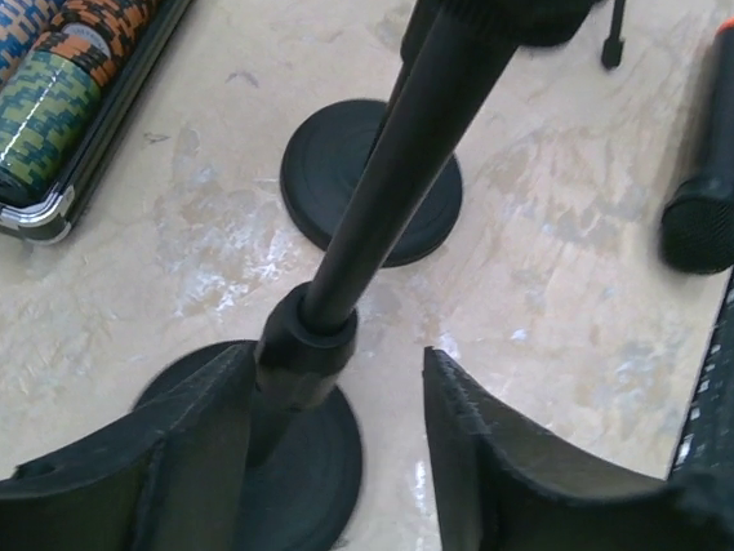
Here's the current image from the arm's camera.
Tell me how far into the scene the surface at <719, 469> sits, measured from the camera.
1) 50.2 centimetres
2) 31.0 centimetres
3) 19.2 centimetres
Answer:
2
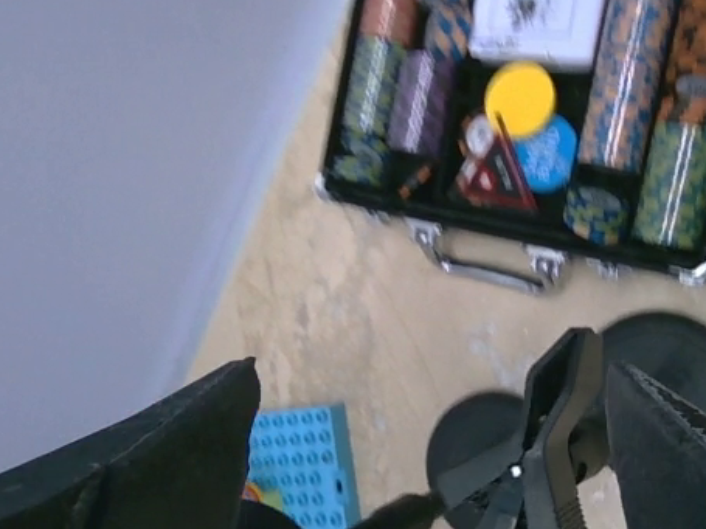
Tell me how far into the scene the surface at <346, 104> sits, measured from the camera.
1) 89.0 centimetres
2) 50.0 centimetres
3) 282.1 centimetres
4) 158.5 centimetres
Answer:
2
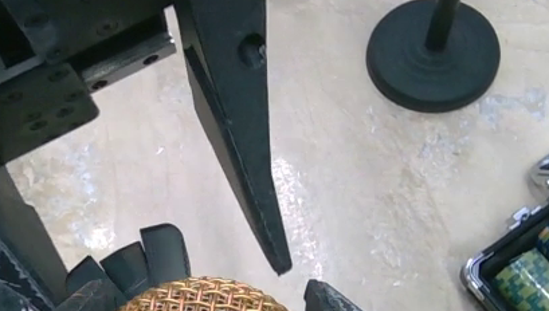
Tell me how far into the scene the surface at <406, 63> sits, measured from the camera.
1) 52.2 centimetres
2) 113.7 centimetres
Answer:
1
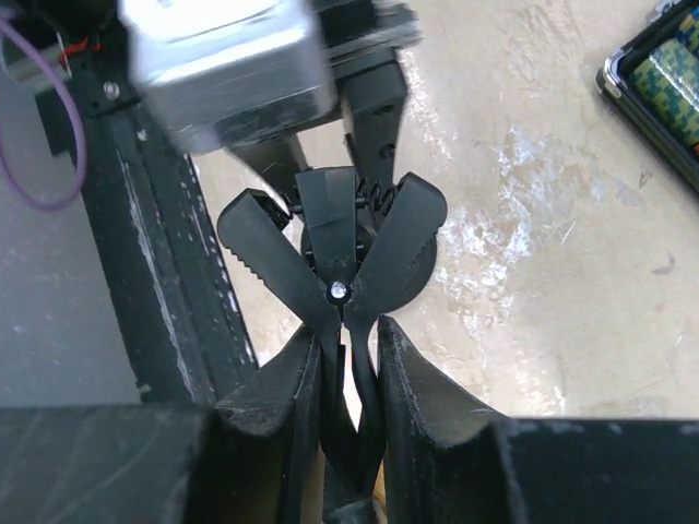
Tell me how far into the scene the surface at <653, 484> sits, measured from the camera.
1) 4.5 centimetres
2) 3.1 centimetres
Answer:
2
